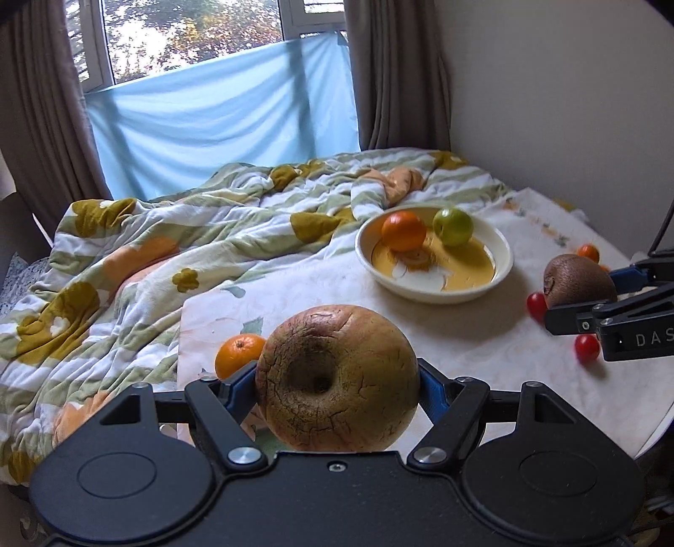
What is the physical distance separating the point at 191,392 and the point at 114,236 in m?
0.96

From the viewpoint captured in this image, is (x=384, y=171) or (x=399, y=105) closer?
(x=384, y=171)

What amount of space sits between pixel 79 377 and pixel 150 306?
24.9 cm

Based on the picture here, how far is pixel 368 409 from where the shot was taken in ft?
0.34

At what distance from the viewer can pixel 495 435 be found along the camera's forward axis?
0.21 metres

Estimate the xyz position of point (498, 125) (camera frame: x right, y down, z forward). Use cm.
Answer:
(64.1, -66.8, 99.2)

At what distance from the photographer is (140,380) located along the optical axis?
0.50 metres

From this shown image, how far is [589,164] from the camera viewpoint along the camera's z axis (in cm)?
67.2

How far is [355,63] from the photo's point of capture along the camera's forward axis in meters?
1.12

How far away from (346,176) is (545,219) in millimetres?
713

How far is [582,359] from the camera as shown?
237 mm

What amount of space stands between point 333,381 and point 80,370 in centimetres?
72.4

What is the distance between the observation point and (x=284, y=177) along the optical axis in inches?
43.13

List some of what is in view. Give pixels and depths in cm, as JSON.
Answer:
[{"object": "large apple", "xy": [337, 378], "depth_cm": 10.8}]

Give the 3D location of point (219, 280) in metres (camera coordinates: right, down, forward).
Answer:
(-0.271, -0.031, 0.690)

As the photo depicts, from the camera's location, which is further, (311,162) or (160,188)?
(160,188)

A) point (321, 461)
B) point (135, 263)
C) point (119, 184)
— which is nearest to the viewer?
point (321, 461)

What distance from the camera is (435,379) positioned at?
0.363ft
